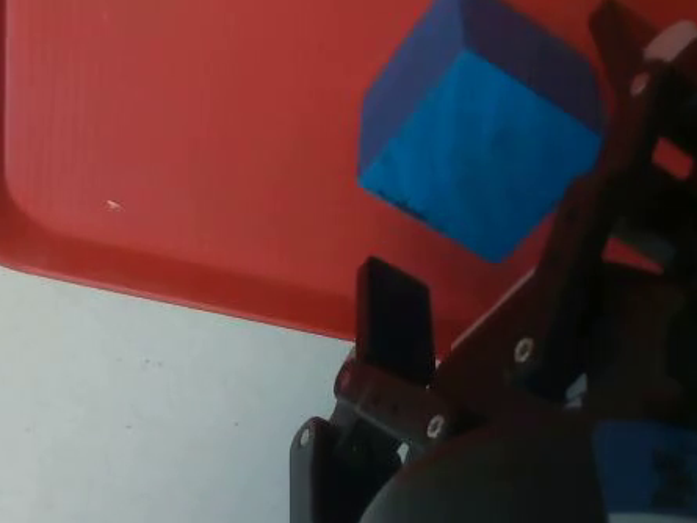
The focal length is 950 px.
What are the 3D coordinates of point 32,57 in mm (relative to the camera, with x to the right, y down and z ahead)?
(-95, -61, 290)

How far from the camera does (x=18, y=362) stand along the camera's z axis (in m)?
0.384

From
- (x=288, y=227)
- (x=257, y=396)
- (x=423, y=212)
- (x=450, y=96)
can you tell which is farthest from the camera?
(x=257, y=396)

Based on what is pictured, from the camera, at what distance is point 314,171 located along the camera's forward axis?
1.021 ft

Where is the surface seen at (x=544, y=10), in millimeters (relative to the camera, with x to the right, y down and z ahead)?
(55, -71, 270)

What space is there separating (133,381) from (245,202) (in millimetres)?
107

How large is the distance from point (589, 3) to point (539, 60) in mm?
34

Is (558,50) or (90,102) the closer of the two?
(558,50)

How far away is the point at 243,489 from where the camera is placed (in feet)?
1.403

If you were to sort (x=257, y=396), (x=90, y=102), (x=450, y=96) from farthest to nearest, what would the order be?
(x=257, y=396)
(x=90, y=102)
(x=450, y=96)

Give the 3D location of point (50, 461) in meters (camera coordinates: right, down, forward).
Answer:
(-0.131, 0.088, 0.422)

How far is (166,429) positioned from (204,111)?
0.529 feet

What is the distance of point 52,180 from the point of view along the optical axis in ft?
1.049

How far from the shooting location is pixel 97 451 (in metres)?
0.416

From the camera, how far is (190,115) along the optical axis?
0.301 m

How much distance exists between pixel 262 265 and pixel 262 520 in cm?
15.8

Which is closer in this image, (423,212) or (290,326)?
(423,212)

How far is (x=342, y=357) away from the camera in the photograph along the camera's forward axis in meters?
0.371

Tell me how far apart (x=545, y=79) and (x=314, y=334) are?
0.476ft

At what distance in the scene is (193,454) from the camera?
41.4 cm

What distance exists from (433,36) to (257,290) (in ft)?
0.414

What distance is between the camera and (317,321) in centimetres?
34.4
